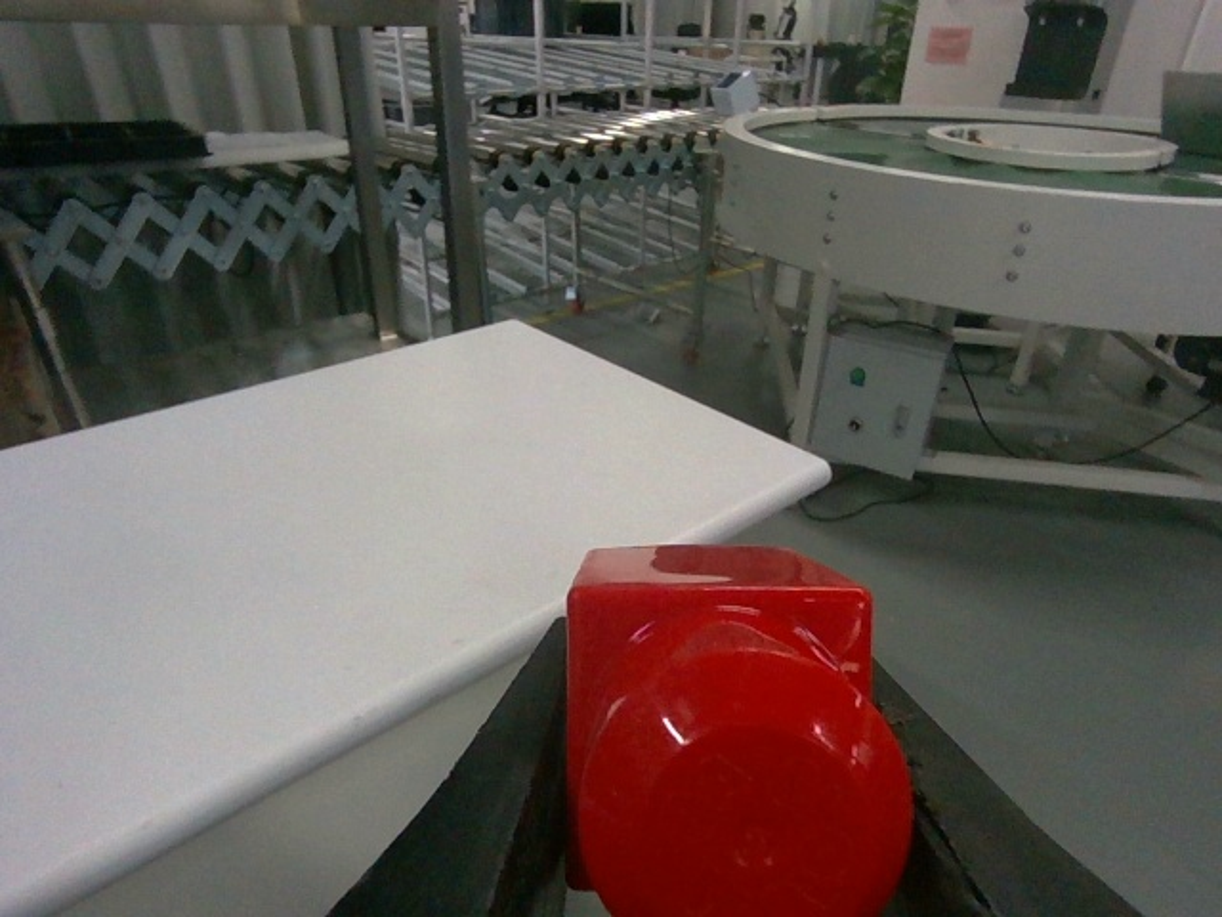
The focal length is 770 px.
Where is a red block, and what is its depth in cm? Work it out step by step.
Position in the image: (716, 669)
Endpoints: (568, 731), (890, 731)
Size in the image = 890 − 568 = 322 px
Real size ≈ 3.0 cm
Distance = focal length × real size ÷ size in the image = 770 × 3.0 ÷ 322 = 7.2 cm
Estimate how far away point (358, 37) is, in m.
1.385
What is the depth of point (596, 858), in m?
0.066
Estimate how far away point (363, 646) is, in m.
0.467
